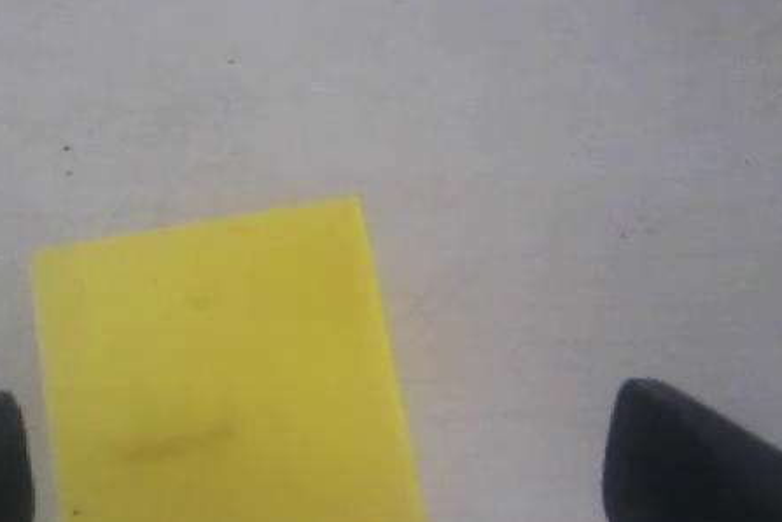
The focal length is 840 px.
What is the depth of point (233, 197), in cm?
22.2
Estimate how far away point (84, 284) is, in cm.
15.7
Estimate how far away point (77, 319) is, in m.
0.15
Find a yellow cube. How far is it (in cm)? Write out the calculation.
Pixel: (223, 393)
Edges: (49, 424), (392, 364)
Size in pixels = sqrt((392 - 49)^2 + (424 - 364)^2) = 348 px
Actual size: about 6.2 cm
Depth = focal length * actual size / size in pixels = 840 * 6.2 / 348 = 15.0 cm
